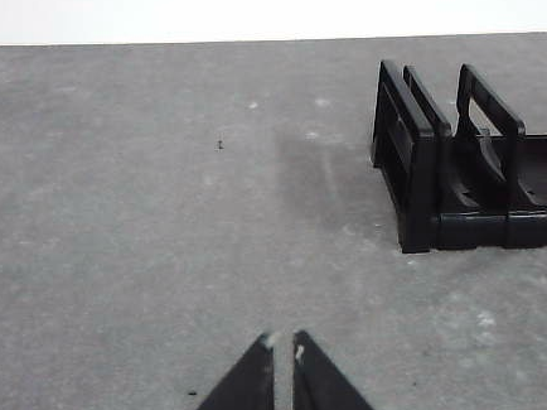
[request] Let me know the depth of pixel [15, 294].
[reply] 319 mm
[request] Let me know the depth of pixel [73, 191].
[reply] 411 mm
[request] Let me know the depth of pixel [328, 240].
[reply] 352 mm
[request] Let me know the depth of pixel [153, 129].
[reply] 497 mm
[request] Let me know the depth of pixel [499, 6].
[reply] 705 mm
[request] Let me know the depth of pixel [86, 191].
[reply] 411 mm
